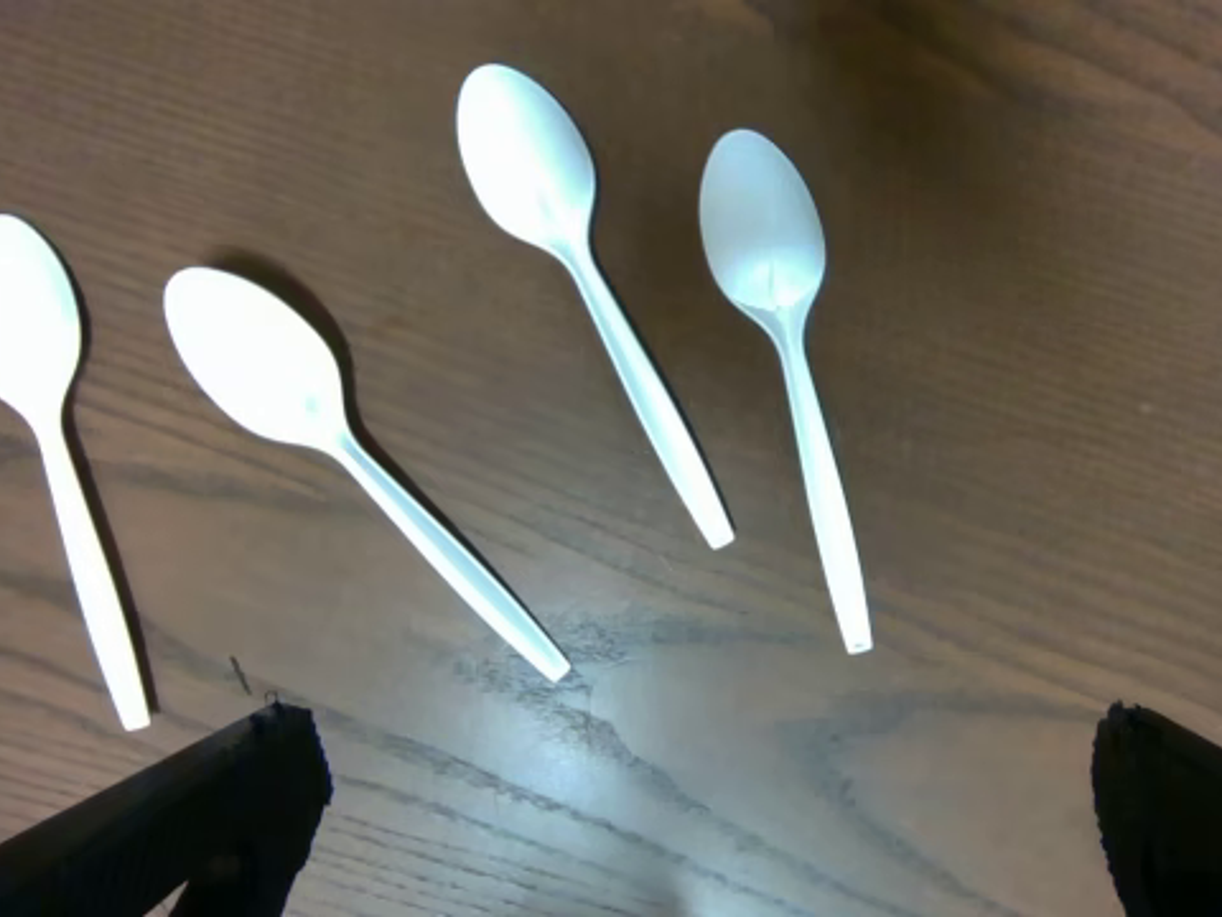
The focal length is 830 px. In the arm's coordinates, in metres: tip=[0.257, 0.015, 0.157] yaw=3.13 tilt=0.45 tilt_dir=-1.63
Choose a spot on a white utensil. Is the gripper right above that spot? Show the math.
White utensil: at (530, 174)
Where the gripper would land: (683, 560)
Error right in the image ~ -0.047 m
Error up in the image ~ 0.120 m
Image right, in the arm's axes = (cos(yaw), sin(yaw)) = (cos(3.13), sin(3.13)) = (-1.000, 0.012)
Image up, in the arm's axes = (-sin(yaw), cos(yaw)) = (-0.012, -1.000)
Move = error right * image right + error up * image up = -0.047 * (-1.000, 0.012) + 0.120 * (-0.012, -1.000) = (0.046, -0.121) m
Target = tip + move = (0.257, 0.015) + (0.046, -0.121) = (0.303, -0.106) m
Length of the move = sqrt(0.046**2 + (-0.121)**2) = 0.129 m
Lined up (within 0.02 m)? 0.129 >= 0.02, so no
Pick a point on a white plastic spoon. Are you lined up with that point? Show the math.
White plastic spoon: at (253, 352)
Where the gripper would land: (683, 560)
Error right in the image ~ -0.134 m
Error up in the image ~ 0.065 m
Image right, in the arm's axes = (cos(yaw), sin(yaw)) = (cos(3.13), sin(3.13)) = (-1.000, 0.012)
Image up, in the arm's axes = (-sin(yaw), cos(yaw)) = (-0.012, -1.000)
Move = error right * image right + error up * image up = -0.134 * (-1.000, 0.012) + 0.065 * (-0.012, -1.000) = (0.133, -0.067) m
Target = tip + move = (0.257, 0.015) + (0.133, -0.067) = (0.390, -0.052) m
Length of the move = sqrt(0.133**2 + (-0.067)**2) = 0.149 m
Lined up (within 0.02 m)? 0.149 >= 0.02, so no
